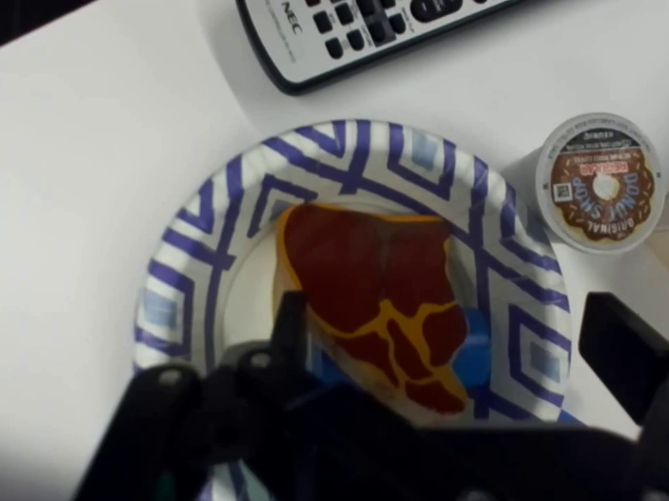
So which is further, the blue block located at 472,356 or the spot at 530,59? the spot at 530,59
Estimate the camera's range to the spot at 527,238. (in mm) 185 mm
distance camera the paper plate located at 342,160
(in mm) 183 mm
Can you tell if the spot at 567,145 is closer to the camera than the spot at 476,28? yep
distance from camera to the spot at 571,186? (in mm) 178 mm
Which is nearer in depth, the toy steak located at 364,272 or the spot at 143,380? the spot at 143,380
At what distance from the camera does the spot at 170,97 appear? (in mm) 204 mm
